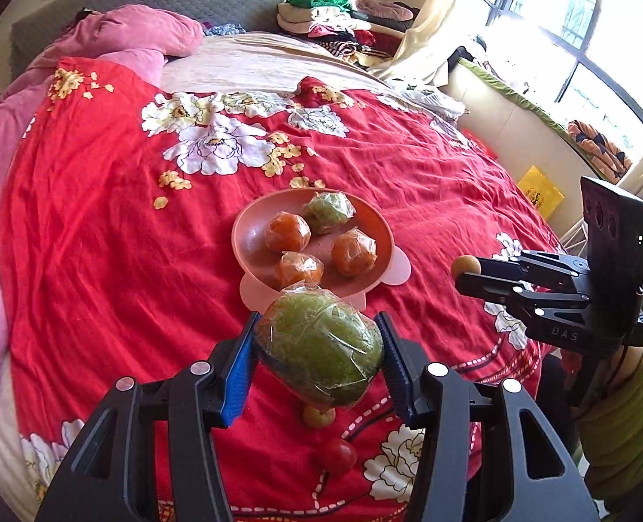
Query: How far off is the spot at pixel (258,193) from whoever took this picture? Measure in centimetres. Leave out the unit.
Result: 28.7
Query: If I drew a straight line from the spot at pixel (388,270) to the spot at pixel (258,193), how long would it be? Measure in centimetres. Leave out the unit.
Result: 16.5
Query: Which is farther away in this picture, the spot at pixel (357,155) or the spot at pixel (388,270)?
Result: spot at pixel (357,155)
